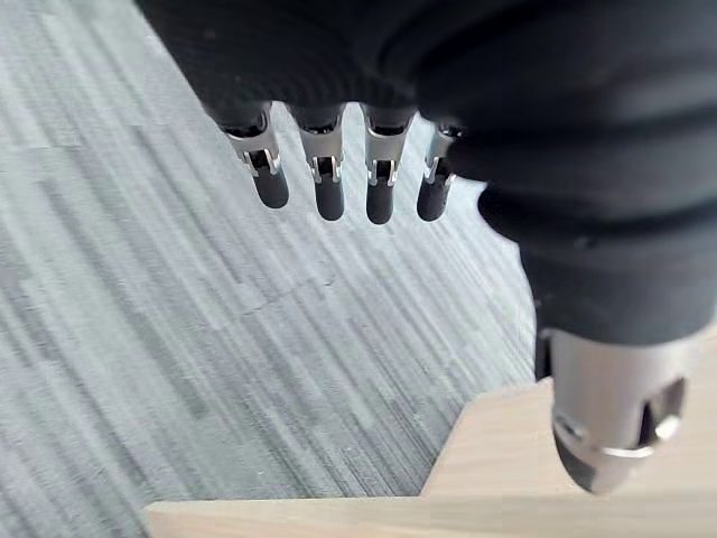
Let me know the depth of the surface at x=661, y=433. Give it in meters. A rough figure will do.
Approximately 0.06 meters

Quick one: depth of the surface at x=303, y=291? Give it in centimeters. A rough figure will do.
Approximately 88 centimeters

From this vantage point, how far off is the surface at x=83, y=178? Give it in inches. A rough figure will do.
Approximately 26 inches

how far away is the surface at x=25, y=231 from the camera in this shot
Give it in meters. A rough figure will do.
Approximately 0.56 meters

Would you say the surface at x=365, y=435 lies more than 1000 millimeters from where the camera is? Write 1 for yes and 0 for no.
0

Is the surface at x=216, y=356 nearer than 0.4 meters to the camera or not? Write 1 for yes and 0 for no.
0

